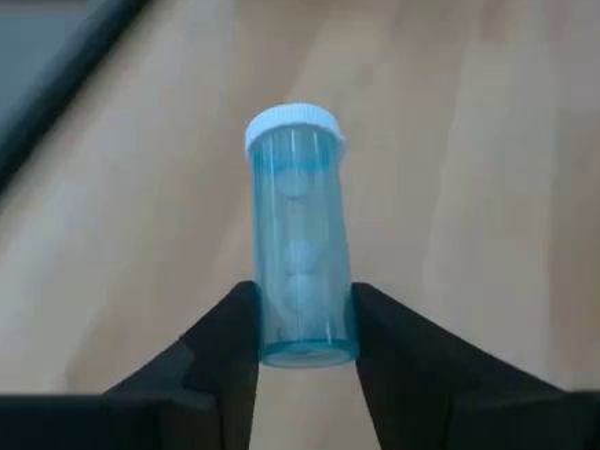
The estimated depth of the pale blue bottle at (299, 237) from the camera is 10 centimeters.
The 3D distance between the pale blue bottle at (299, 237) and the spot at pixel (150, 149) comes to 21 centimeters.
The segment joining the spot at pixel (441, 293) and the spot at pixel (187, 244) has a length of 12 centimeters.
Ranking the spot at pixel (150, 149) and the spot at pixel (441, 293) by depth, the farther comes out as the spot at pixel (150, 149).
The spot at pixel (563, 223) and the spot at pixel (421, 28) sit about 16 centimeters from each other.
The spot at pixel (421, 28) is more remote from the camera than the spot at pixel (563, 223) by 10 centimeters.
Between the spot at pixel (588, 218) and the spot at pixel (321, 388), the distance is 13 centimeters.
